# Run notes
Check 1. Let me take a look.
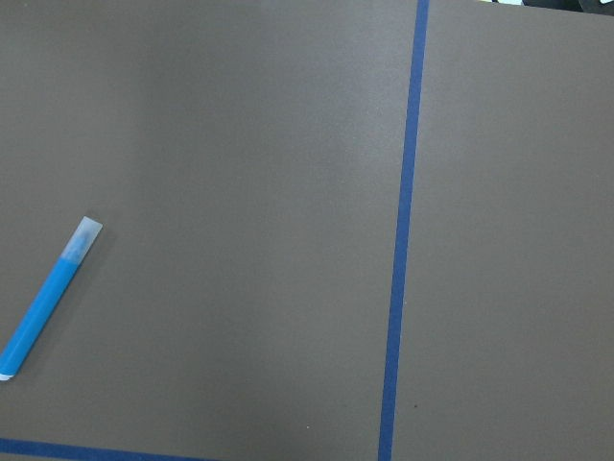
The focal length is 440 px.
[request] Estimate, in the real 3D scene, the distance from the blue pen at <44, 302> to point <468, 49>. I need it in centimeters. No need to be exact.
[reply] 40 cm
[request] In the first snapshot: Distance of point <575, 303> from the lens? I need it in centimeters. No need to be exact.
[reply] 35 cm
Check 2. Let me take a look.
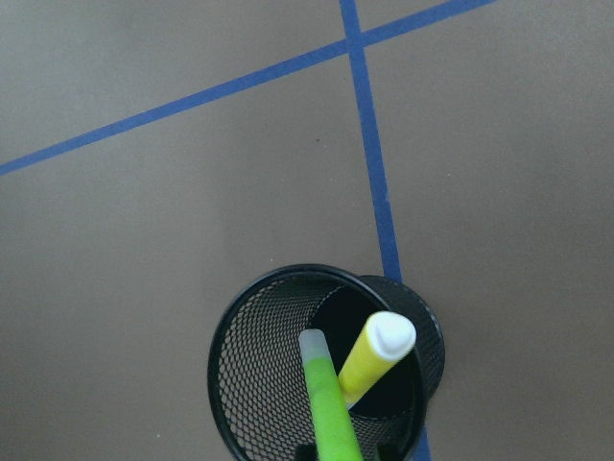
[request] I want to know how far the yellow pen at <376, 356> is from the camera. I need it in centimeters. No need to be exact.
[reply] 13 cm
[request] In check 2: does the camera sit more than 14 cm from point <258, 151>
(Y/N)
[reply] Y
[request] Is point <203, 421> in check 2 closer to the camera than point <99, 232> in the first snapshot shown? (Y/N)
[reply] Y
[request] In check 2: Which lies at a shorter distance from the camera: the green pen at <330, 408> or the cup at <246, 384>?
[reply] the green pen
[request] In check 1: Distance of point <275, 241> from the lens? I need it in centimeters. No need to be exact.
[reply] 35 cm
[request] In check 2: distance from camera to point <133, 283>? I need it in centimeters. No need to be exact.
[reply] 33 cm
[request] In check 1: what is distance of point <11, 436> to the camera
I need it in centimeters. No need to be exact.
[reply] 33 cm
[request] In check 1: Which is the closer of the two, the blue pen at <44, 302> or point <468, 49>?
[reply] the blue pen at <44, 302>
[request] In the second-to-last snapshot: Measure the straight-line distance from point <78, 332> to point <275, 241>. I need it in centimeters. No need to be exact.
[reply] 17 cm
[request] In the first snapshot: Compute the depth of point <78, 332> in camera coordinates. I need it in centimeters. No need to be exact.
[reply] 34 cm
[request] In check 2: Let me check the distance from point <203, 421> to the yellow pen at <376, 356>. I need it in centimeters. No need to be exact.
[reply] 21 cm
